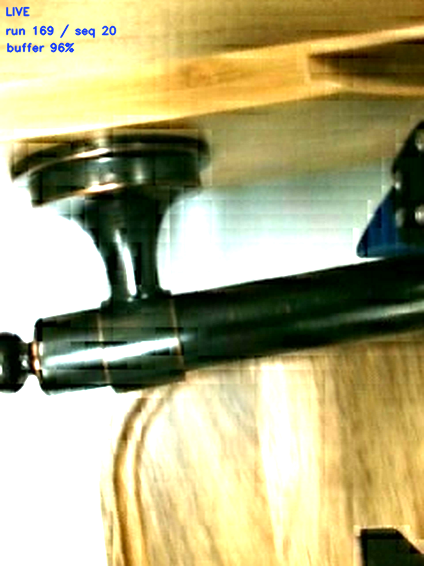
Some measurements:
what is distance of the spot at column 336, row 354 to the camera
21.9 cm.

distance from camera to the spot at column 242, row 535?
21.5 cm.

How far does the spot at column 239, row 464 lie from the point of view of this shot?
21.6 cm.

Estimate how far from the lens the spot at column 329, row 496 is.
21.7 cm.

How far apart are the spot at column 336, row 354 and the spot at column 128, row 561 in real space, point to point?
11.5 cm.

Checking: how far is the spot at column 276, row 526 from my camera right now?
21.6 cm.

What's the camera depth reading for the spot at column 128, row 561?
21.3 cm.

